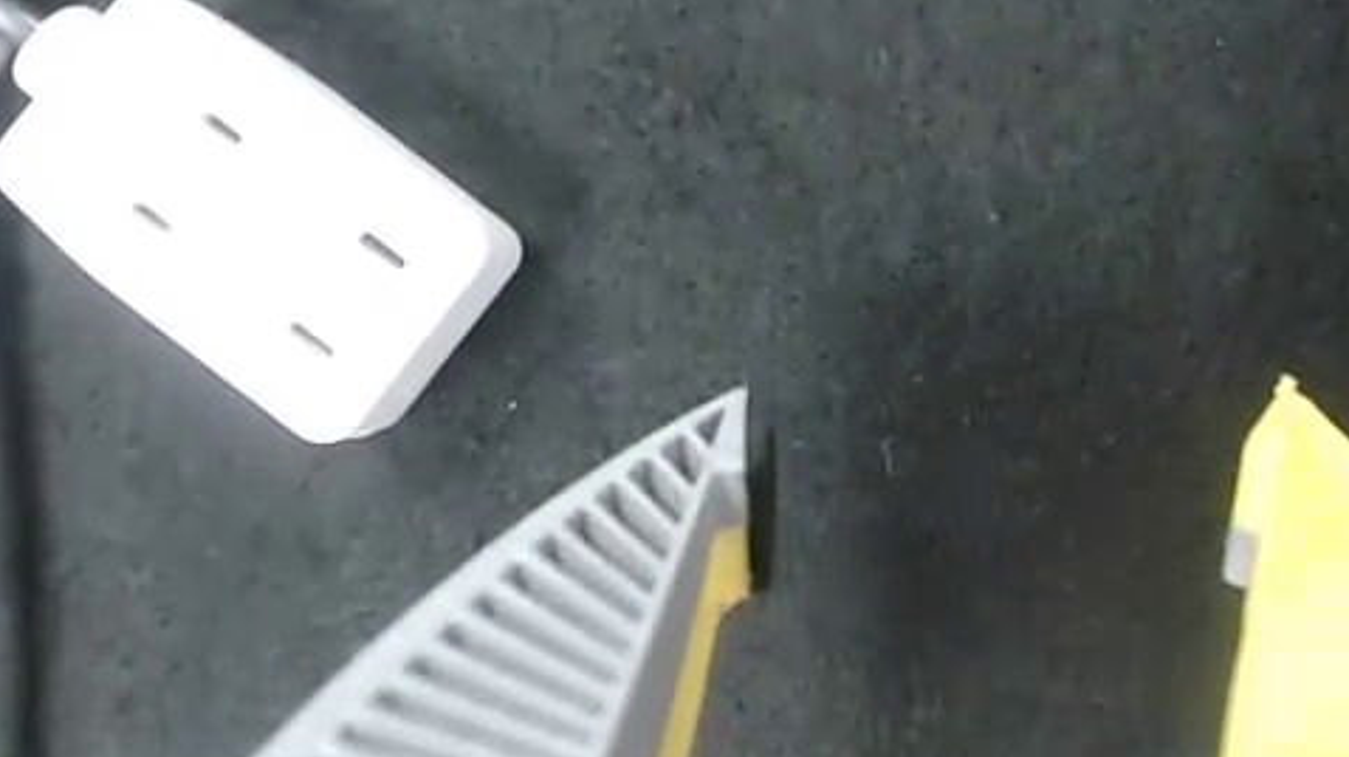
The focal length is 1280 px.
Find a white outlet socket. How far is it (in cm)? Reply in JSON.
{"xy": [249, 249], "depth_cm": 13.9}
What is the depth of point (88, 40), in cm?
14.3
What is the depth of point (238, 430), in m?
0.16
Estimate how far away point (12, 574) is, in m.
0.15
